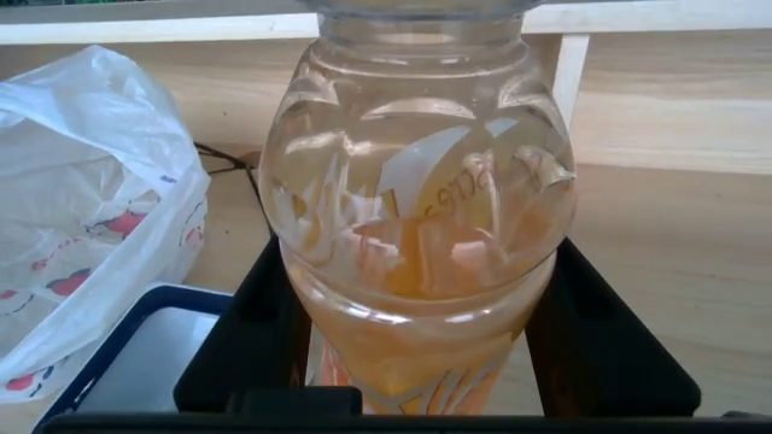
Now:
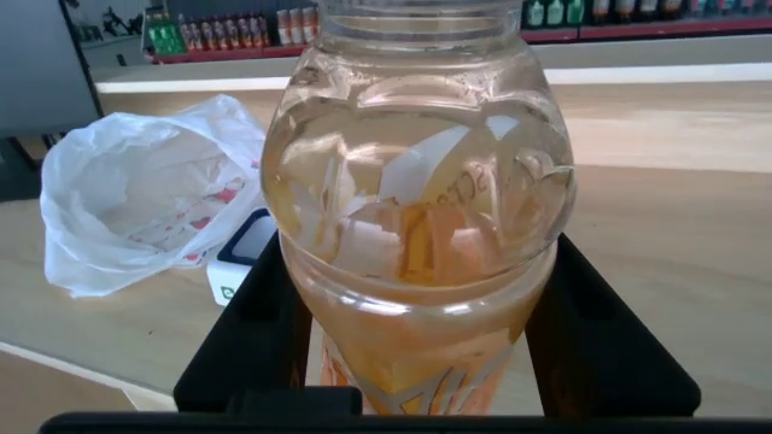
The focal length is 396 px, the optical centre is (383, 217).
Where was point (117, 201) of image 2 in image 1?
out of view
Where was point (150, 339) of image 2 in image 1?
out of view
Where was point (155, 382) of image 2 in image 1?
out of view
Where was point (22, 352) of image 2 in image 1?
out of view
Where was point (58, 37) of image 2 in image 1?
out of view
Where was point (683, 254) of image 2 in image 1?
out of view
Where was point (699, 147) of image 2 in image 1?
out of view
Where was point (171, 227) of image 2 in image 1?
[17, 287]
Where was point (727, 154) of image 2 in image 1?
out of view
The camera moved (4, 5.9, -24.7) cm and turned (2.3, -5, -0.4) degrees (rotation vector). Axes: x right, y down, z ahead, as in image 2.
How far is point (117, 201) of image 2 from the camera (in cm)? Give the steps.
In image 1: out of view, so can't triangulate
Depth by eye ≈ 63.3 cm
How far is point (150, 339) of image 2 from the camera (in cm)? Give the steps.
In image 1: out of view, so can't triangulate
Depth by eye ≈ 42.6 cm
